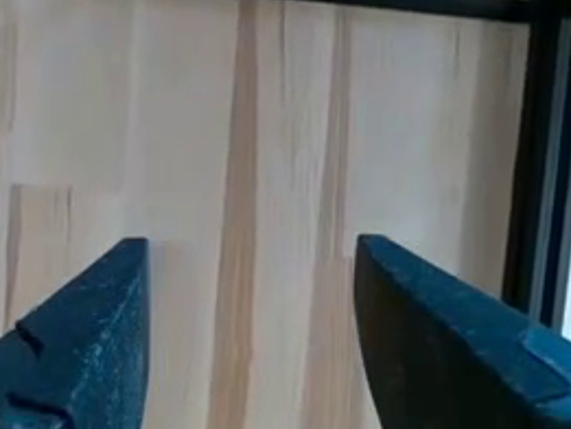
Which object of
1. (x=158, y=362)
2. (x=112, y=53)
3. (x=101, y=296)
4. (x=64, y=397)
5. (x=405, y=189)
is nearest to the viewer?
(x=64, y=397)

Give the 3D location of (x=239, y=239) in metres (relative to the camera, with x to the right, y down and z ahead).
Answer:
(-0.021, 0.011, 0.315)

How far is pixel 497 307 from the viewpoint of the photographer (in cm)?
8.6

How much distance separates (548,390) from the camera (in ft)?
0.223

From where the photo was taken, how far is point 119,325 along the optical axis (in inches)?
2.99

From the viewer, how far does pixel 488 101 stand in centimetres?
34.2

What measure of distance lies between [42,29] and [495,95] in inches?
8.19

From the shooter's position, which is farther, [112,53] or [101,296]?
[112,53]

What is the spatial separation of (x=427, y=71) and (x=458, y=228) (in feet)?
0.249

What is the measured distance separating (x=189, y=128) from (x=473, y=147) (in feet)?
0.445

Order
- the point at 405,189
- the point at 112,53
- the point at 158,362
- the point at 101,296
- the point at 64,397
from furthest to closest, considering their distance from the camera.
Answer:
the point at 405,189 → the point at 158,362 → the point at 112,53 → the point at 101,296 → the point at 64,397

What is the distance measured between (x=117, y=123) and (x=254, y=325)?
4.30 inches

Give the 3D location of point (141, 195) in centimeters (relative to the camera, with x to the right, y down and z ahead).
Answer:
(-6.2, -0.8, 29.7)

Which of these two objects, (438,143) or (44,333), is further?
(438,143)

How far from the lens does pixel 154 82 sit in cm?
28.9

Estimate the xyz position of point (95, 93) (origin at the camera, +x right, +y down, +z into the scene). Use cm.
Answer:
(-7.9, -5.0, 28.2)

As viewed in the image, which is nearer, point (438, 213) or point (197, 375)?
point (197, 375)

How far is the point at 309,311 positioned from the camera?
1.091 feet

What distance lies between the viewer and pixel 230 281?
317 mm

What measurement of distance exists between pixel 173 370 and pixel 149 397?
0.61 inches

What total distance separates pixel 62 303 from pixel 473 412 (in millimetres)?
45

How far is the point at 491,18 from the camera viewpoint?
33.4cm

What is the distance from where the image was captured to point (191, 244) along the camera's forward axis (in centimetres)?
30.8
